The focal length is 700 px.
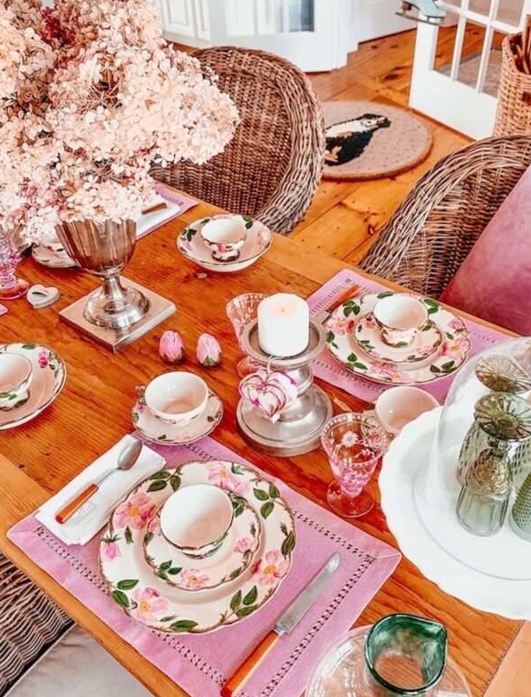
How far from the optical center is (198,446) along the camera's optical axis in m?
1.02

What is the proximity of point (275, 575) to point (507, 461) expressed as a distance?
298 mm

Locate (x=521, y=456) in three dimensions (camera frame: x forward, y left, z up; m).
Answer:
(0.78, -0.29, -0.12)

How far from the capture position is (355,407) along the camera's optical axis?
107 centimetres

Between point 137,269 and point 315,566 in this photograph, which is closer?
point 315,566

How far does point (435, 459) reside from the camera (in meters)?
0.89

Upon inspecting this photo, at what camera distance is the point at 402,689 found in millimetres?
615

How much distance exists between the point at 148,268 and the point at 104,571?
0.69 metres

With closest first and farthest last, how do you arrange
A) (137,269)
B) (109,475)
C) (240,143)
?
(109,475), (137,269), (240,143)

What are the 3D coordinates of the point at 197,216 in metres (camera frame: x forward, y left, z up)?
(1.53, 0.15, 0.29)

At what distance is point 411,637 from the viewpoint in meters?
0.68

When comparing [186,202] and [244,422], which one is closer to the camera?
[244,422]

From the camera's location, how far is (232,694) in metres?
0.73

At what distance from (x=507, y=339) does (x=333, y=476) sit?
0.41 meters

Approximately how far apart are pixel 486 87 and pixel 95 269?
2851 millimetres

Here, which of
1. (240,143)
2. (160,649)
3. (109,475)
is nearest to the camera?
(160,649)

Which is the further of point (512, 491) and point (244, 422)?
point (244, 422)

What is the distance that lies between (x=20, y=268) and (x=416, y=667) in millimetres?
1058

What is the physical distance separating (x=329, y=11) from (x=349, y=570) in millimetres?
3601

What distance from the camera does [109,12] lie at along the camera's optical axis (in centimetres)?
86

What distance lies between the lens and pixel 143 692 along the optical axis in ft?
3.37

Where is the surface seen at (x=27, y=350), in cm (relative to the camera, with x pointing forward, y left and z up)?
(117, 39, 0)

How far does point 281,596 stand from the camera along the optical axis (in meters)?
0.83
